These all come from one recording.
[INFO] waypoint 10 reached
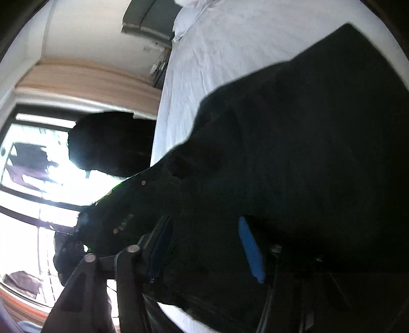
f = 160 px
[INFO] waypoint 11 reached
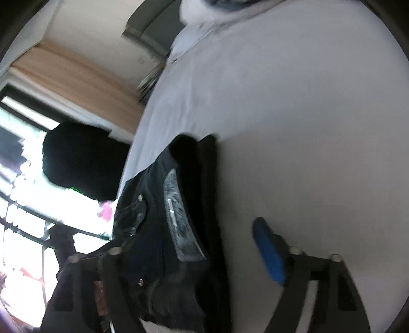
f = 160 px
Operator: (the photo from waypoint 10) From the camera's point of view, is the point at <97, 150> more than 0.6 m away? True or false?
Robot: true
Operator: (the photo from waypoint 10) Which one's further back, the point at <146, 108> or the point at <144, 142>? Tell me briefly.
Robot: Farther: the point at <146, 108>
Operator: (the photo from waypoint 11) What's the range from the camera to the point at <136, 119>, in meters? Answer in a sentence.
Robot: That's 1.531 m.
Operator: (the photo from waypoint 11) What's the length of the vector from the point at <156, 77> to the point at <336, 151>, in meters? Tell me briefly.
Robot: Looks like 1.695 m.
